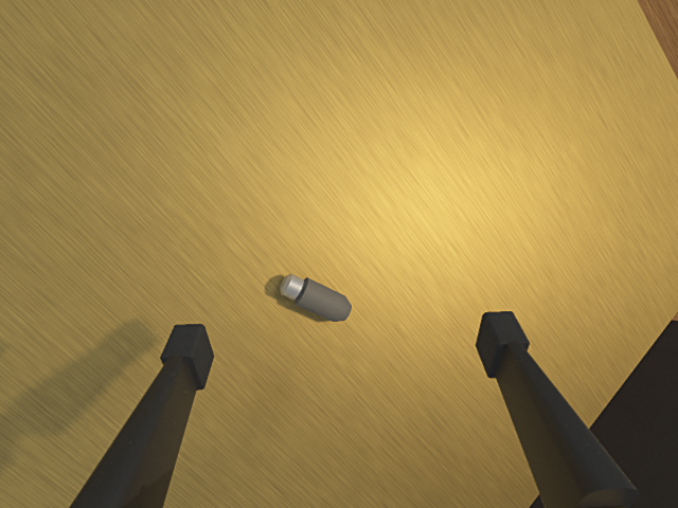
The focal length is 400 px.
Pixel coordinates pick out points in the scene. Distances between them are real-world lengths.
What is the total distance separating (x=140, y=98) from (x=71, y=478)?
24.5cm

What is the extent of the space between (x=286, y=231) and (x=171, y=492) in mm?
195

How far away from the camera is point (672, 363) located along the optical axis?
615 mm

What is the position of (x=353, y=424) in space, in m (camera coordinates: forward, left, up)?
(0.310, -0.011, -0.133)

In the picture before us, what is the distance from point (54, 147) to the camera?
0.798 feet

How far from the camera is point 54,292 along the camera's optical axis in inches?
9.65

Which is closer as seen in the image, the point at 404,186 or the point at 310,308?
the point at 310,308

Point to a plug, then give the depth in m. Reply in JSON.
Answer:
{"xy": [316, 297], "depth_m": 0.276}

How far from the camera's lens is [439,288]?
0.331 m

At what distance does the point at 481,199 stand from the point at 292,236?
16.8 cm

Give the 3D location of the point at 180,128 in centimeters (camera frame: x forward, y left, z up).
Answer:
(26.5, 10.6, 8.4)

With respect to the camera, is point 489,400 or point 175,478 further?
point 489,400

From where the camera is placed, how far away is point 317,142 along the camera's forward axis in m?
0.295

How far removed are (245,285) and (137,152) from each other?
11.1 cm

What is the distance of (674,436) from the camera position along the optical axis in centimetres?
53.6

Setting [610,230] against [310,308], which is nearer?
[310,308]

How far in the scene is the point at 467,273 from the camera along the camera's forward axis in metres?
0.339

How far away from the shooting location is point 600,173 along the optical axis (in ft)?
1.258
